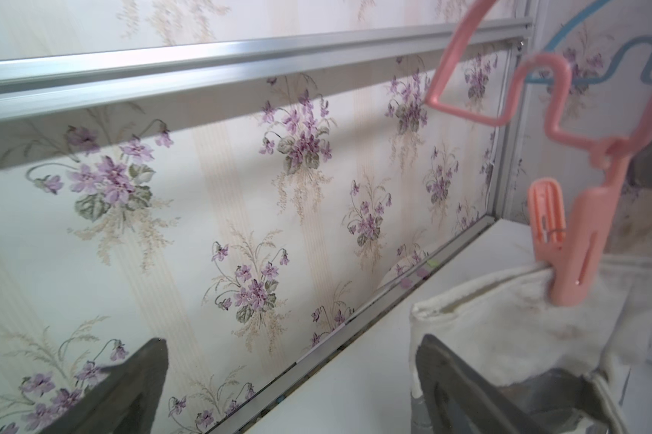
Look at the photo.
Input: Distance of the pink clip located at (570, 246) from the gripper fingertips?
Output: About 5.3 in
